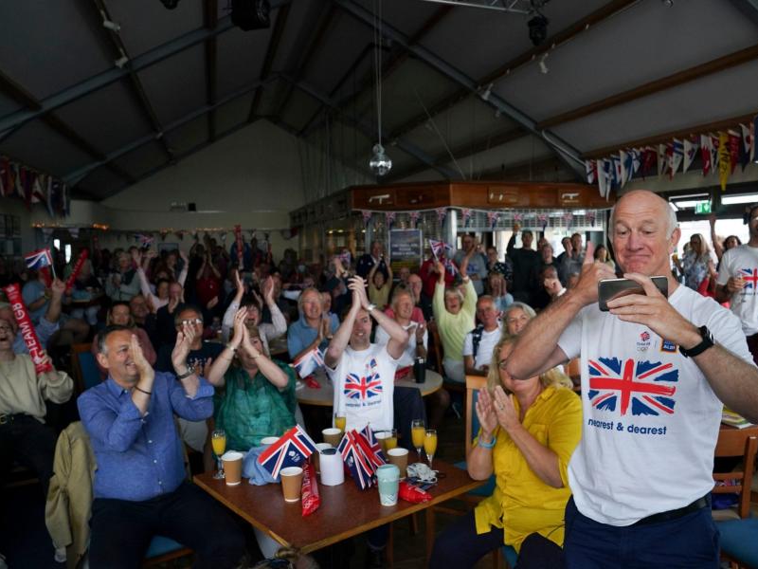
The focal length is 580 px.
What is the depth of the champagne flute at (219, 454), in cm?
256.2
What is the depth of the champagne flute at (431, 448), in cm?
257.5
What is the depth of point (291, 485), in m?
2.217
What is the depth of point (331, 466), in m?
2.363
